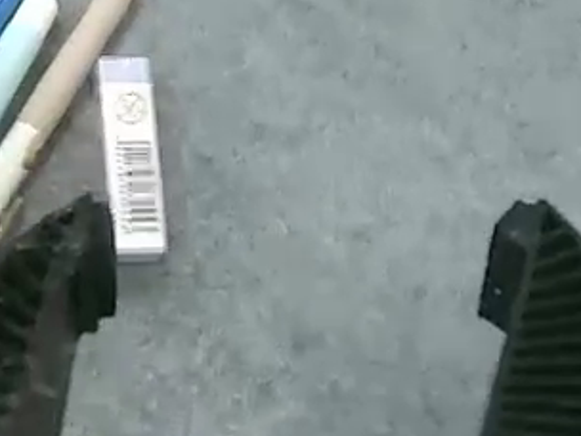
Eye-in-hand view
> Let's figure out how wide the eraser @ <130, 159> is. In mm, please.
Probably around 16 mm.
> I want to know how far the eraser @ <130, 159> is from the camera. In mm, please.
About 250 mm from the camera.
> Need to know how long the eraser @ <130, 159> is before moving on. In mm, please.
My estimate is 61 mm.
> Distance from the eraser @ <130, 159> to the pencil @ <60, 88>? In mm, please.
approx 32 mm
